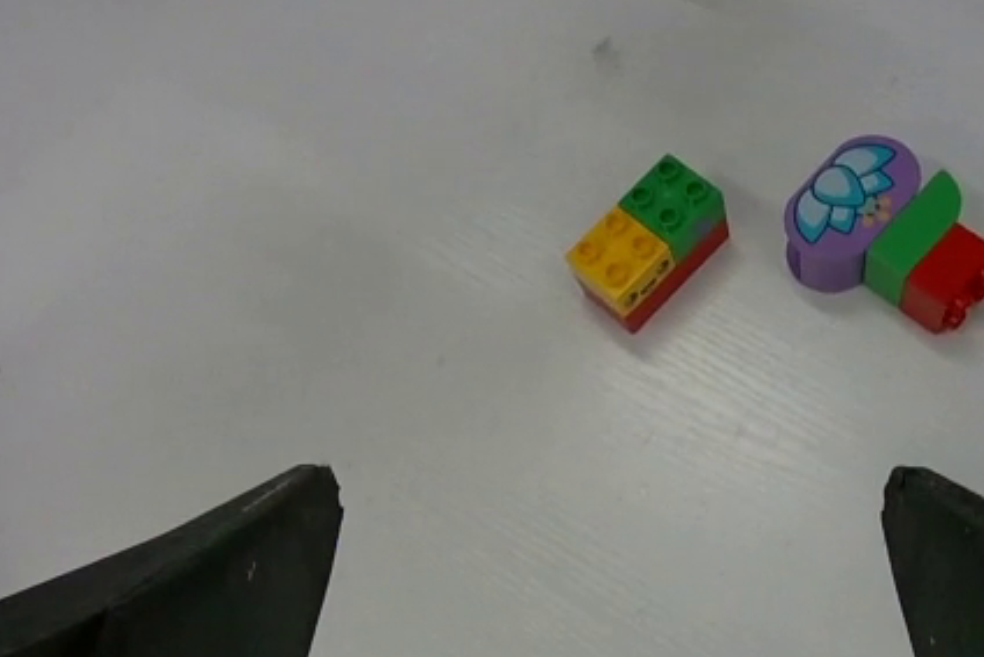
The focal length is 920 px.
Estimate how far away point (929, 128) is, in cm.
40.6
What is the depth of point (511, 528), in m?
0.380
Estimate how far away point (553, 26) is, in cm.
47.1
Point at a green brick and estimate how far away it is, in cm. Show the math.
Pixel: (671, 200)
Opposite edges: (646, 174), (705, 233)
Size in the image = sqrt((705 - 646)**2 + (233 - 174)**2) = 83 px
True size ~ 3.5 cm
Distance = focal length * true size / size in the image = 920 * 3.5 / 83 = 38.8 cm
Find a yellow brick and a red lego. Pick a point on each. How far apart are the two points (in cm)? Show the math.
Yellow brick: pixel (620, 258), depth ~ 37.2 cm
Red lego: pixel (954, 270), depth ~ 34.8 cm
Gap across the image ~ 12.7 cm
Depth gap = 37.2 - 34.8 = 2.4 cm
Straight-line distance = sqrt(gap across the image**2 + depth gap**2) = sqrt(12.7**2 + 2.4**2) = 12.9 cm
